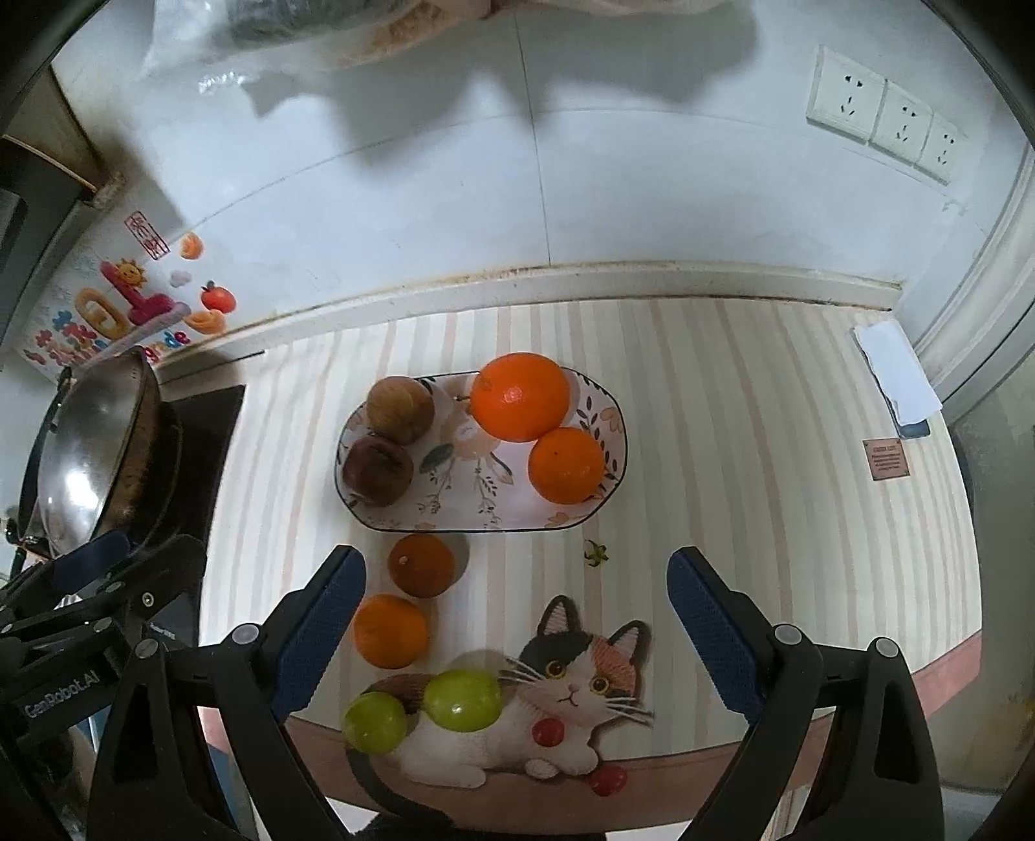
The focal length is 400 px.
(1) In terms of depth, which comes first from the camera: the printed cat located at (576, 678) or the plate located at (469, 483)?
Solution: printed cat
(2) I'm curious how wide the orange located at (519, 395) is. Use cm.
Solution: 8.1
